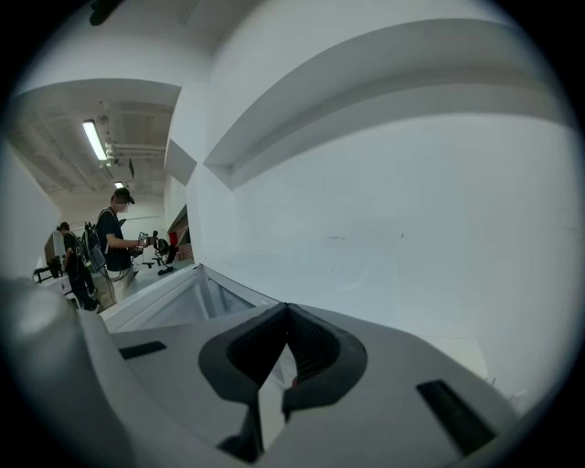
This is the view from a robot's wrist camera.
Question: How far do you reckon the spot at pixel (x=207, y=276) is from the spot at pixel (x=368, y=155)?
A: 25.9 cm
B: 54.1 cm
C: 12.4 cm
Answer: B

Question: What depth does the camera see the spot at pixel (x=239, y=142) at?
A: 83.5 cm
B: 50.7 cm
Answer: B

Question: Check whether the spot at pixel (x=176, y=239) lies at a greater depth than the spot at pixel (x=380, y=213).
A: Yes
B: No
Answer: A

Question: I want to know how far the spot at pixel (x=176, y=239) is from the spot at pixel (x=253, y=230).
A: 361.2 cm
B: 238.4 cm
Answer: A

